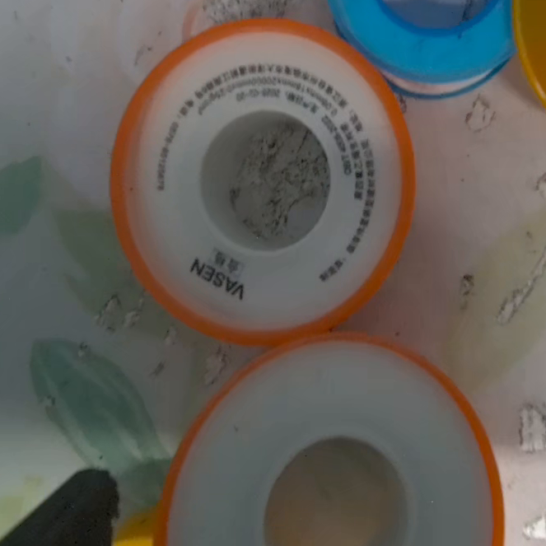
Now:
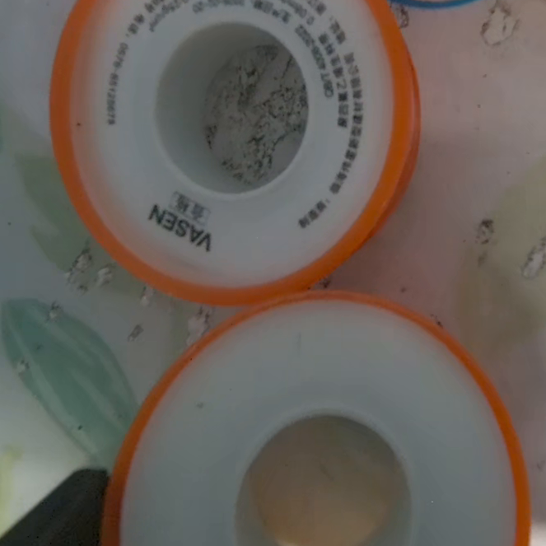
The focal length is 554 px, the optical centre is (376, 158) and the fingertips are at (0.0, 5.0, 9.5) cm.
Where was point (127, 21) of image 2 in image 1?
[179, 104]
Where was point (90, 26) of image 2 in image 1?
[147, 107]
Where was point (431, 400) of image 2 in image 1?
[430, 424]
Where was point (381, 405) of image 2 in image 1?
[386, 430]
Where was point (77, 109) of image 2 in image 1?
[131, 176]
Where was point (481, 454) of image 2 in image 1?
[466, 473]
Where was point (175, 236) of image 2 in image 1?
[212, 286]
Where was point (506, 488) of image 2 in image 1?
[486, 503]
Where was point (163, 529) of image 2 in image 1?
[202, 537]
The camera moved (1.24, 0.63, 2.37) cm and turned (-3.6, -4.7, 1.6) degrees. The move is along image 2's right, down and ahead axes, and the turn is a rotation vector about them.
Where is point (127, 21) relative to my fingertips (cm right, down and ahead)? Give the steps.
In image 1: (179, 104)
Lens distortion: small
Without the rotation = (179, 104) rotated by (3.6, 4.7, -1.6) degrees = (226, 75)
Shift in x = 226 − 127 = 99 px
Pixels from centre = 226 − 376 = -150 px
Depth = (focal length × move right − pixels from centre × move ahead) ÷ shift = (554 × 1.24 − (-150) × 2.37) ÷ 99 = (686.96 − (-355.5)) ÷ 99 = 1042.46 ÷ 99 = 10.5 cm
Right of the camera = (x − centre x) × depth ÷ focal length = (127 − 376) × 10.5 ÷ 554 = -4.7 cm
Down from the camera = (y − centre y) × depth ÷ focal length = (21 − 158) × 10.5 ÷ 554 = -2.6 cm
Offset = (right, down, depth) − fingertips = (-4.7, -2.6, 10.5) − (0.0, 5.0, 9.5) = (-4.7, -7.6, 1.0) cm
Would closing now pinch that exact spot? no
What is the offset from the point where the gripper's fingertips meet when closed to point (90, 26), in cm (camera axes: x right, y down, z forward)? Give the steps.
In image 1: (147, 107)
Lens distortion: small
Without the rotation = (147, 107) rotated by (3.6, 4.7, -1.6) degrees = (195, 79)
Shift in x = 195 − 90 = 105 px
Pixels from centre = 195 − 376 = -181 px
Depth = (focal length × move right − pixels from centre × move ahead) ÷ shift = (554 × 1.24 − (-181) × 2.37) ÷ 105 = (686.96 − (-428.97)) ÷ 105 = 1115.93 ÷ 105 = 10.6 cm
Right of the camera = (x − centre x) × depth ÷ focal length = (90 − 376) × 10.6 ÷ 554 = -5.5 cm
Down from the camera = (y − centre y) × depth ÷ focal length = (26 − 158) × 10.6 ÷ 554 = -2.5 cm
Offset = (right, down, depth) − fingertips = (-5.5, -2.5, 10.6) − (0.0, 5.0, 9.5) = (-5.5, -7.5, 1.1) cm
Would closing now pinch that exact spot? no
